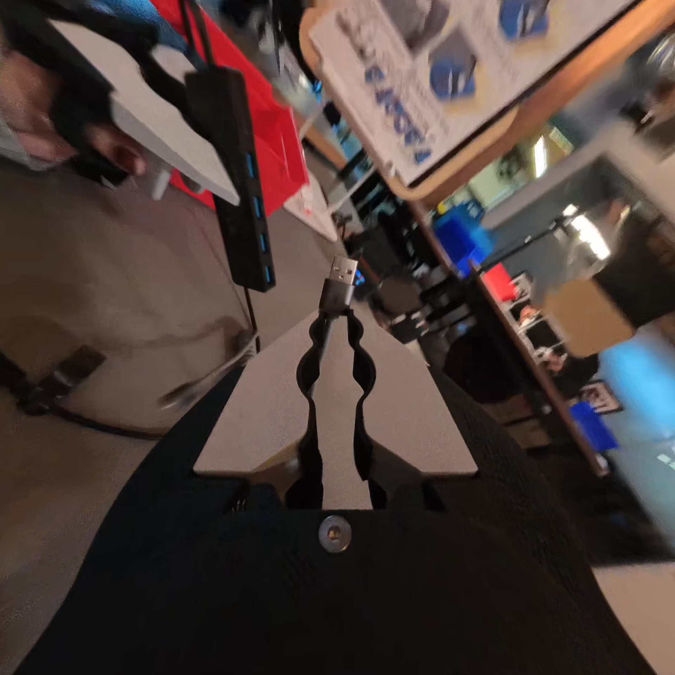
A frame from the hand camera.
The plug @ (338, 288) has a depth from the camera of 15.0 cm.
Pixel (506, 489) has a depth from the camera of 6.0 cm.
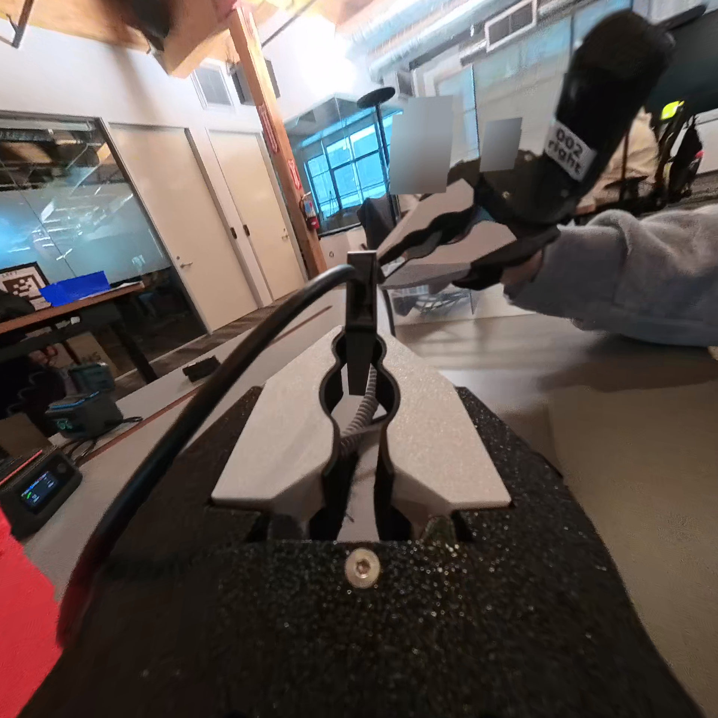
Pixel (14, 357) has a depth from the camera of 116.2 cm.
Pixel (306, 197) has a depth from the camera of 350.2 cm.
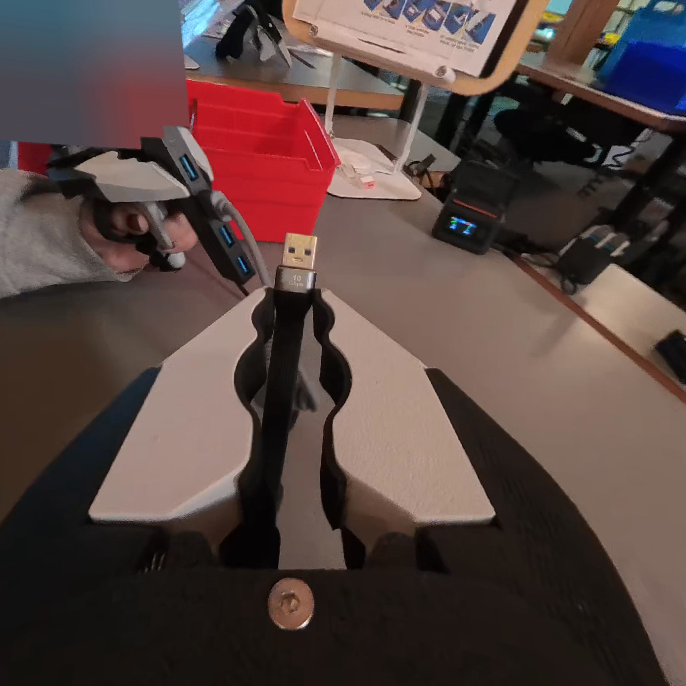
The grey table @ (463, 340) has a depth from the camera of 41.0 cm.
The screen @ (465, 225) has a depth from the camera of 52.3 cm.
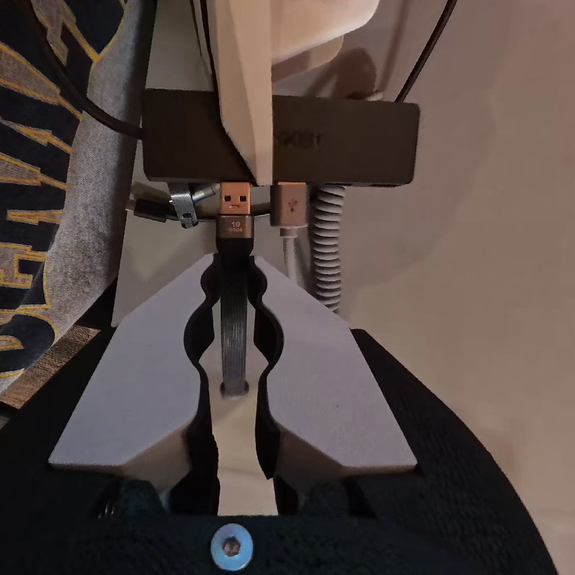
The silver plug @ (291, 203) has a depth from the camera of 14.8 cm.
Pixel (529, 8) has a depth from the camera of 22.3 cm.
